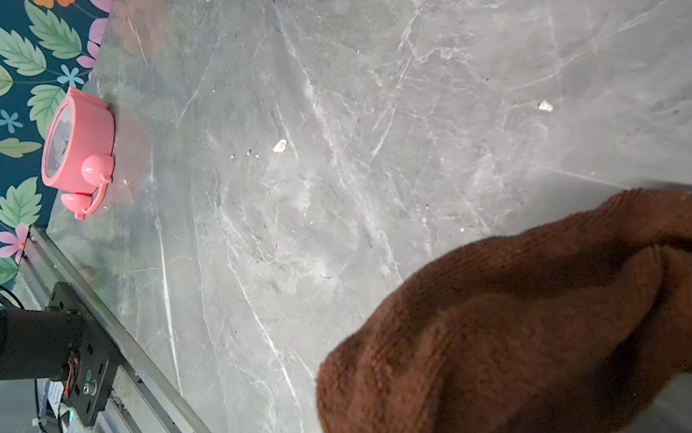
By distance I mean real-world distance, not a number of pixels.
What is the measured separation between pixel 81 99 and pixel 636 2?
55.9 centimetres

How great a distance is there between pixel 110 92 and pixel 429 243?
20.67 inches

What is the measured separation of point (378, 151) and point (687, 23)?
0.447 feet

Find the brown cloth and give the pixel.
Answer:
(578, 333)

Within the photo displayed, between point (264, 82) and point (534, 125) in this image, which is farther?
point (264, 82)

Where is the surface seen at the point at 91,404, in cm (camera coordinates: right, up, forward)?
(-24.0, -16.7, 36.9)

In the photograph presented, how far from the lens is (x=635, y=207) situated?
0.122 metres

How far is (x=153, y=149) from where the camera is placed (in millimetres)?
422

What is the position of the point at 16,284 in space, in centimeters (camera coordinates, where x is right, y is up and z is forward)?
(-54.0, -10.7, 66.4)

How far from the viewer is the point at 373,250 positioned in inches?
8.28

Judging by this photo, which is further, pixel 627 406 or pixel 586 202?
pixel 586 202

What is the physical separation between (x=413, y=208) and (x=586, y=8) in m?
0.107

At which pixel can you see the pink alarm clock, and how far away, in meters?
(77, 151), 0.474 meters

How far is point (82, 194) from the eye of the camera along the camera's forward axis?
506mm

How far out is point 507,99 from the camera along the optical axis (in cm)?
18.1

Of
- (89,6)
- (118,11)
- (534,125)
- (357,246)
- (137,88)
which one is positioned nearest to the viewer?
(534,125)

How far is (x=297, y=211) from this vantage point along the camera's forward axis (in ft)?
0.839

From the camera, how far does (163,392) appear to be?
31.3cm

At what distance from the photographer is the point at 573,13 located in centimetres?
17.0
